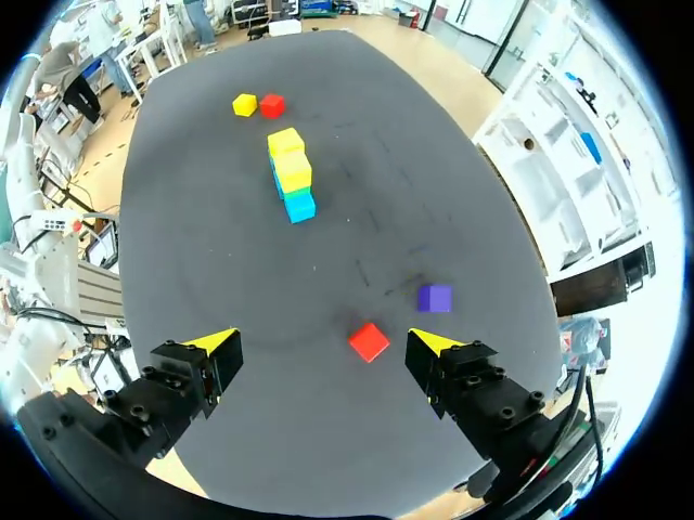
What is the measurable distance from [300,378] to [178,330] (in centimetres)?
16.4

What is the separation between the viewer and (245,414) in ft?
0.687

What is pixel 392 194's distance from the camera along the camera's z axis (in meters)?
0.308

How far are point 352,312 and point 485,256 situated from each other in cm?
22.2

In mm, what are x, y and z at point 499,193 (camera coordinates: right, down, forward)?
(312, -110, 335)

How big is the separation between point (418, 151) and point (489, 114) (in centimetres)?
219.9

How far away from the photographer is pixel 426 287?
25.2 centimetres

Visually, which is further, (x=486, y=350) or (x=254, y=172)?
(x=254, y=172)

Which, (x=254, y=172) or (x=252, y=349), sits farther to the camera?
(x=254, y=172)

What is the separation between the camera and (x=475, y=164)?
0.349 metres

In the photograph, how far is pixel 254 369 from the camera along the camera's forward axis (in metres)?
0.228

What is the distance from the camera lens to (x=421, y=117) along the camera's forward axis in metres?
0.371

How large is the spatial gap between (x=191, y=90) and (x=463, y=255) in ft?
2.139

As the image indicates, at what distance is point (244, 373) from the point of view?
225mm

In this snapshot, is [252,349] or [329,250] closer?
[252,349]

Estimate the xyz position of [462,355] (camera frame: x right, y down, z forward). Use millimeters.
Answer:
(48, 38, 69)

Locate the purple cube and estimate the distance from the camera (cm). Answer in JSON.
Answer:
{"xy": [435, 298], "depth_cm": 23.9}

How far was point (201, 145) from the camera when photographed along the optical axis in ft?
1.024
